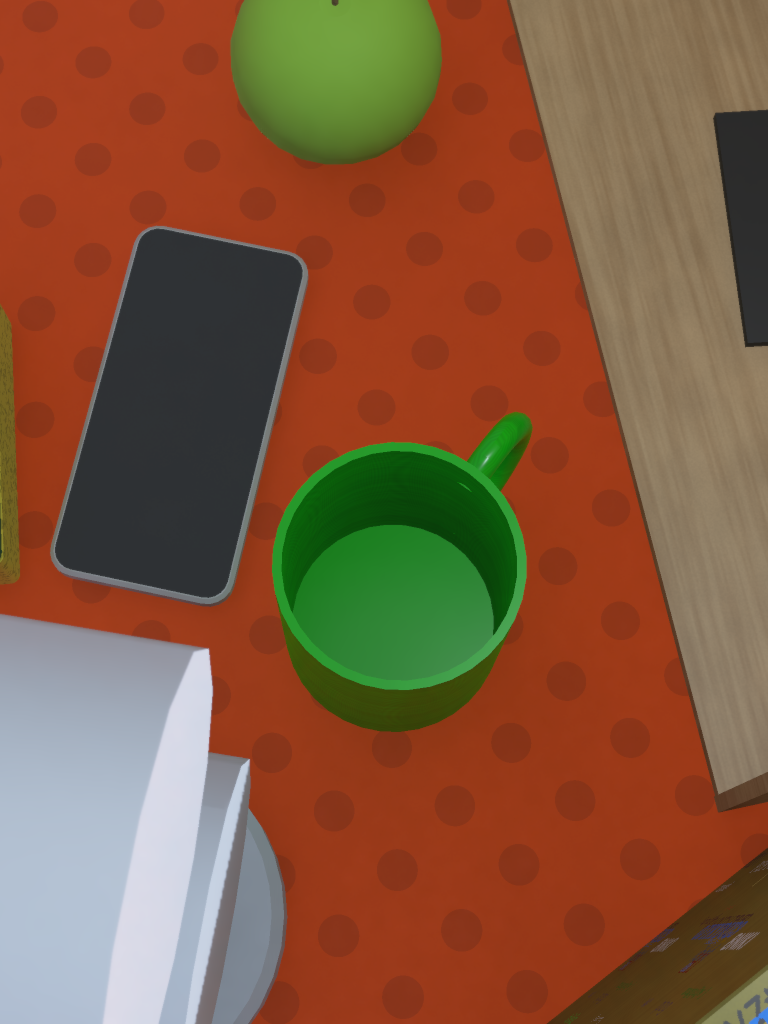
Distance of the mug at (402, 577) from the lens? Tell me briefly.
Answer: Maybe 0.615 meters.
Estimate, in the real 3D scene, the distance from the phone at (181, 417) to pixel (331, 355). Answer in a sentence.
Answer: I get 0.064 meters.
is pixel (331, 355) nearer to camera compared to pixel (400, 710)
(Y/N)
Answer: N
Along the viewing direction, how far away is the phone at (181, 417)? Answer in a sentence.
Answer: Its depth is about 0.625 meters.
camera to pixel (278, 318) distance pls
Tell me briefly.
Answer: 0.637 meters or so.
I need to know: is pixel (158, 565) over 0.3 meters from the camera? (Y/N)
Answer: Y
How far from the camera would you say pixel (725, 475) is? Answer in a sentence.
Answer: Its depth is about 0.625 meters.
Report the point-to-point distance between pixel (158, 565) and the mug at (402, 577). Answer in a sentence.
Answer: The distance is about 0.091 meters.
